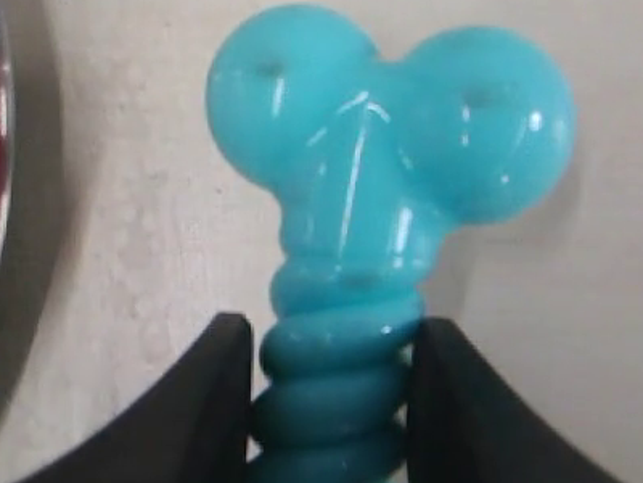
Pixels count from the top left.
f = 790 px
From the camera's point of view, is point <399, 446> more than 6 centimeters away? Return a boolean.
True
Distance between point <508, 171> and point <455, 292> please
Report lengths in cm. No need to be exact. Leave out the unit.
5
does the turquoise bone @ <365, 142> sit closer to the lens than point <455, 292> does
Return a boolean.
True
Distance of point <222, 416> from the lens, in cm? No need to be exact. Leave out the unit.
9
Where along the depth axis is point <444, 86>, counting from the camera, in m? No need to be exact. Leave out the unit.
0.11
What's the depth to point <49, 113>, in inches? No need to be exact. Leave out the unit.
6
